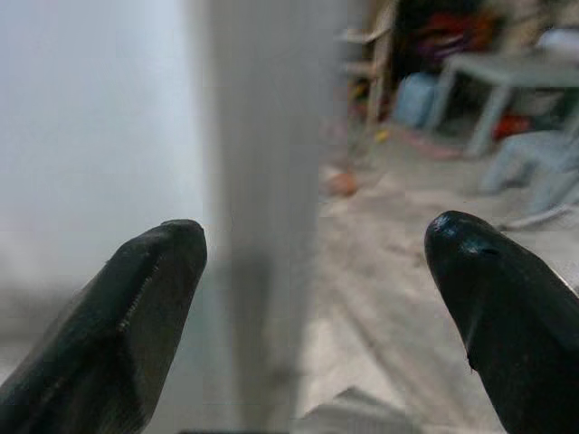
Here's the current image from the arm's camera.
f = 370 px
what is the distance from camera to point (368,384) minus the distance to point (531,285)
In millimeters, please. Around 850 millimetres, I think.
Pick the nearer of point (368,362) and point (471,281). Point (471,281) is nearer.
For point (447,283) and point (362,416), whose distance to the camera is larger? I'd go with point (362,416).
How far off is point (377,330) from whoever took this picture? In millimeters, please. Point (377,330) sits about 1043 millimetres away.
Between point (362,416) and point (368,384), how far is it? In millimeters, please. approx 79 millimetres
